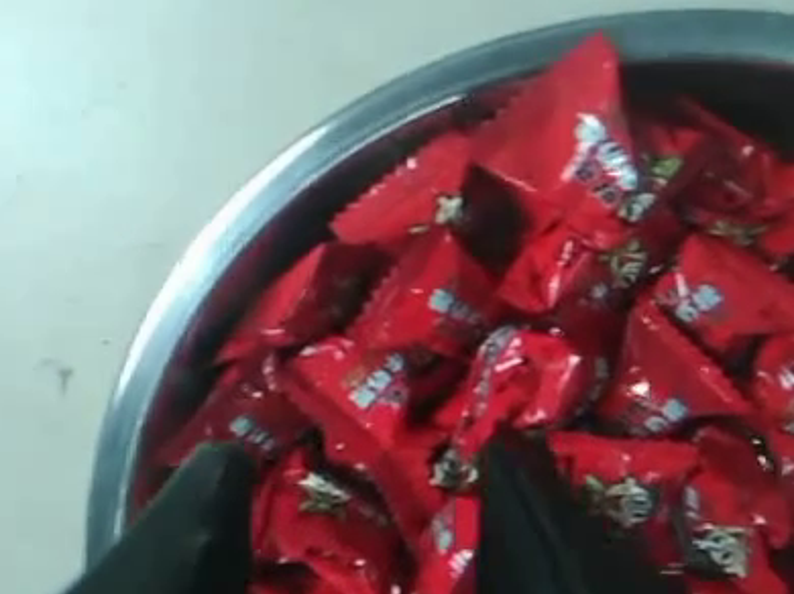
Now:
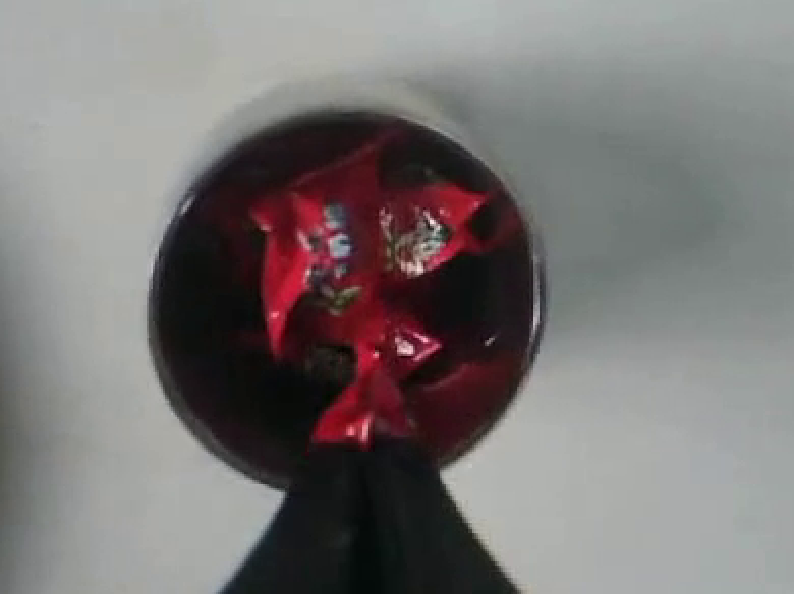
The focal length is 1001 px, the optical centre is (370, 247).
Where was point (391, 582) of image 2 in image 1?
on the gripper
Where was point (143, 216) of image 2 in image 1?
out of view
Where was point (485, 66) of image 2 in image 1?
out of view
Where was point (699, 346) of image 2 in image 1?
out of view
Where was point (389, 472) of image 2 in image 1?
on the gripper
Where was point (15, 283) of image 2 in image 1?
out of view
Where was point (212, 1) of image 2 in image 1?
out of view
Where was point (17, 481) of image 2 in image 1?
out of view
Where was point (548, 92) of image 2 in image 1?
out of view
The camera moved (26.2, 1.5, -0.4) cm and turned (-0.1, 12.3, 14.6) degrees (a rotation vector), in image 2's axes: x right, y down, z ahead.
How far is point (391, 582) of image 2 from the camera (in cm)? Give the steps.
Same point in image 1: it moves with the camera, so can't triangulate
Estimated depth ≈ 8.6 cm
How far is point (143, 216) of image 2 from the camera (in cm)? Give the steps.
Same point in image 1: out of view, so can't triangulate
Estimated depth ≈ 23.9 cm
